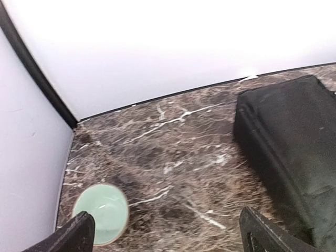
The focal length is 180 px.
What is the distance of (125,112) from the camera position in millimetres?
539

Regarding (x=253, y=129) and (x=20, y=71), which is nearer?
(x=253, y=129)

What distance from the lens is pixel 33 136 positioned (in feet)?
1.361

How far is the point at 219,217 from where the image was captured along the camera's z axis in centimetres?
28.1

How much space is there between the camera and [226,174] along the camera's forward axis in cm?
33.3

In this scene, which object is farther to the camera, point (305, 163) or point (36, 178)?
point (36, 178)

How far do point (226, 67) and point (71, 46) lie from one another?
0.454 metres

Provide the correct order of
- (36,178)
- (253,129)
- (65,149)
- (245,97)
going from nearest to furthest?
(253,129) < (245,97) < (36,178) < (65,149)

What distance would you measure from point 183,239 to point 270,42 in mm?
572

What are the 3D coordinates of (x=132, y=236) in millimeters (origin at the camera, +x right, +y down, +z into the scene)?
(-59, 206, 295)

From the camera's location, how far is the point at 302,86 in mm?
293

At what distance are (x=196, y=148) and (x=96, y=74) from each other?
1.156ft

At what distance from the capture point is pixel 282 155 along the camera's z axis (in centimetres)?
22.4

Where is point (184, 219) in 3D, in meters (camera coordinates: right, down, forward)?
(0.039, 0.168, 0.295)

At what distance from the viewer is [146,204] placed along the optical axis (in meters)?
0.333

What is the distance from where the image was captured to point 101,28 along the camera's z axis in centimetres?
39.6

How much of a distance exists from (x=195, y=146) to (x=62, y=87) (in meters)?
0.443
